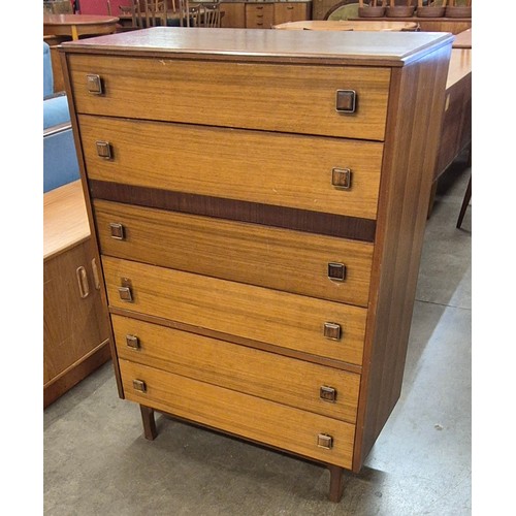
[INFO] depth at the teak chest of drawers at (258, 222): 6.2 ft
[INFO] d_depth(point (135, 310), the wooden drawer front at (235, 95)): 1.3 ft
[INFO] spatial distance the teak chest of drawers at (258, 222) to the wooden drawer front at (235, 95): 1.0 ft
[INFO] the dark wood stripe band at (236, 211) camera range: 6.2 ft
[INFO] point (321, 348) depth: 6.4 ft
